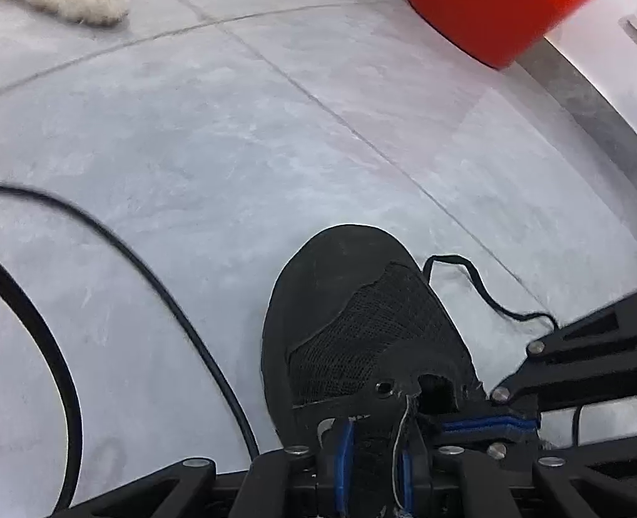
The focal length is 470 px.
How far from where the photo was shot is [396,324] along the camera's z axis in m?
0.19

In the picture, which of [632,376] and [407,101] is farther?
[407,101]

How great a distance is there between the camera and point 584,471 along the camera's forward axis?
0.265 feet

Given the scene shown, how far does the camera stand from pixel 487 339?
318mm

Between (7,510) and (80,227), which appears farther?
(80,227)

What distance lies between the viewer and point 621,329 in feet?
0.53

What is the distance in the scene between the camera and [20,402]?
6.18 inches

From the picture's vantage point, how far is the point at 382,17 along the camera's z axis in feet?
2.04

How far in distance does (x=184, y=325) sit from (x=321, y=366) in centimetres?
7.2

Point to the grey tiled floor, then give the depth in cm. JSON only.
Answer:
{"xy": [239, 155], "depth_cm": 30.4}

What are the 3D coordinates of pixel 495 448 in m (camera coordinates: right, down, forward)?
(0.064, 0.068, 0.152)

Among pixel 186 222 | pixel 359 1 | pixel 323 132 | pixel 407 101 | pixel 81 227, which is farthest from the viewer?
pixel 359 1

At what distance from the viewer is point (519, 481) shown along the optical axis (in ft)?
0.28

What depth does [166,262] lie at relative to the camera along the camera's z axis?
23.1 cm

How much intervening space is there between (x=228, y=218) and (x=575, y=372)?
7.84 inches

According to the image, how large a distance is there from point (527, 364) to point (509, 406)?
27 mm

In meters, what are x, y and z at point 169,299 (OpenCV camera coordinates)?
(-0.073, 0.018, 0.219)

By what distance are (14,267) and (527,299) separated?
378 millimetres
